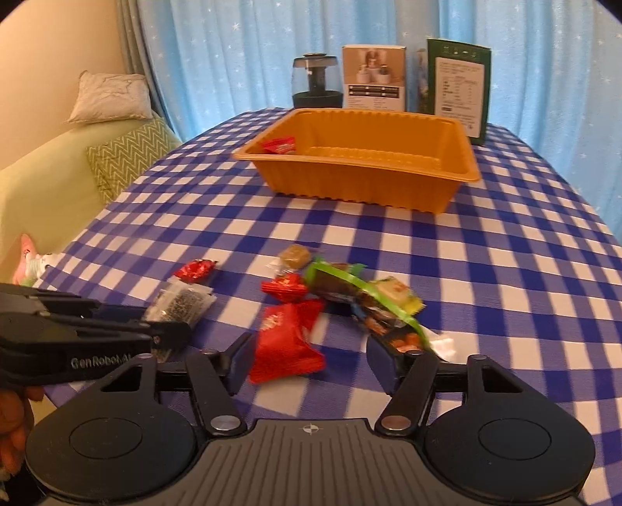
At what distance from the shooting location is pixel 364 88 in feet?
1.747

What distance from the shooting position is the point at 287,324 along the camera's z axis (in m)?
0.179

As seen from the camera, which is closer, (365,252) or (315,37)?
(365,252)

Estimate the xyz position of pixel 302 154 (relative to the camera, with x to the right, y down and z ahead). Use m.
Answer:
(-0.012, -0.187, 0.445)

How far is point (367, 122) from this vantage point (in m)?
0.412

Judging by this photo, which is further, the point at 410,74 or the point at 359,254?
the point at 410,74

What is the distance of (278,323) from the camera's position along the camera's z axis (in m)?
0.181

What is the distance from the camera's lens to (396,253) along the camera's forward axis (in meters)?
0.262

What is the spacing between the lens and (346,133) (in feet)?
1.430

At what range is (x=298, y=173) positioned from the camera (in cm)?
31.7

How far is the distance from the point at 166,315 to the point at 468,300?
9.33 inches

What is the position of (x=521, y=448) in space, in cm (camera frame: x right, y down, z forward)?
(4.4, 3.7, 3.9)

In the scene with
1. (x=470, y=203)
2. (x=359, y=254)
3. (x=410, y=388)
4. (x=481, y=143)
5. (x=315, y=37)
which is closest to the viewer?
(x=410, y=388)

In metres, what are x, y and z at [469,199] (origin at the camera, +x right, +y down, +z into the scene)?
(0.203, -0.089, 0.322)

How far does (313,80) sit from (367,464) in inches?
29.50

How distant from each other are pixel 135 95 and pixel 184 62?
301 mm

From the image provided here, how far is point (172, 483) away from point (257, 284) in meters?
0.214

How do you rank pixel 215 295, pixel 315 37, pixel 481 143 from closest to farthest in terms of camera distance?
pixel 215 295
pixel 481 143
pixel 315 37

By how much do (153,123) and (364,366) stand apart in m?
1.453

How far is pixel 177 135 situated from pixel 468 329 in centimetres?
163.6

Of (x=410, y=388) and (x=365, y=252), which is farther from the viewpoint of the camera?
(x=365, y=252)

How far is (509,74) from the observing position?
511mm

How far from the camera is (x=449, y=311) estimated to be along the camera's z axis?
0.677 ft
